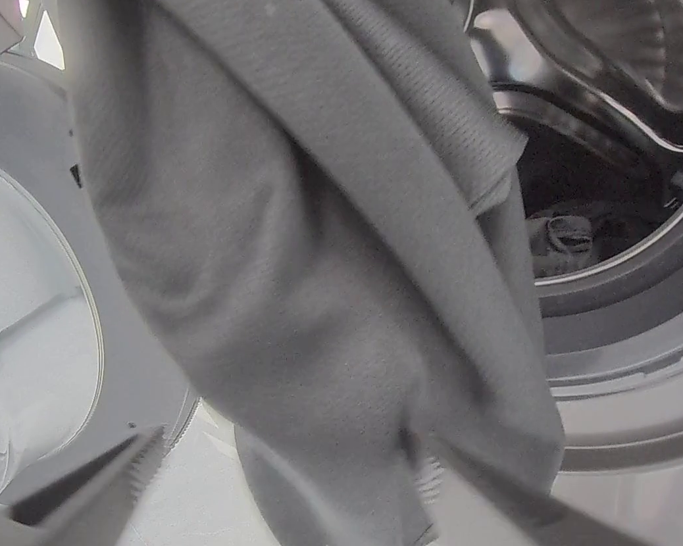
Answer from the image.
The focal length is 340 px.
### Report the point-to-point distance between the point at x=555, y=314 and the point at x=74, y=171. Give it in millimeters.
~325 millimeters

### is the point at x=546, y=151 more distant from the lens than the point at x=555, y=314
yep

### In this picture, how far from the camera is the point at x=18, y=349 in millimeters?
~191 millimeters

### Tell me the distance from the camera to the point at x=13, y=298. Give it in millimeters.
~184 millimeters

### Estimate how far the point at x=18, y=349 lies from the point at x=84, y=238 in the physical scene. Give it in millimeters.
~115 millimeters

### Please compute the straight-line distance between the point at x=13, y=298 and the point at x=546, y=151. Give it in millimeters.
~537 millimeters

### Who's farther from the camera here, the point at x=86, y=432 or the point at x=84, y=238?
the point at x=86, y=432

